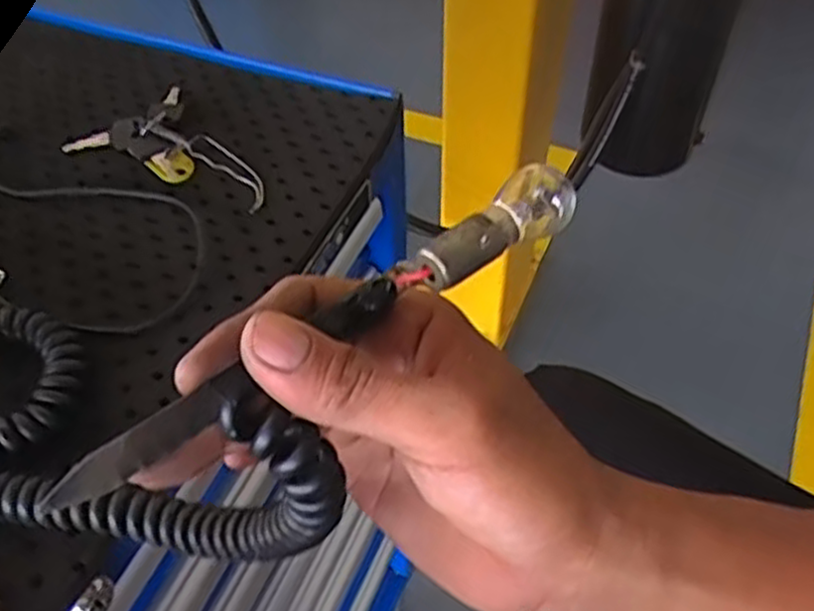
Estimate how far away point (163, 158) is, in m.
0.45
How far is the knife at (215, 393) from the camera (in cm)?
22.3
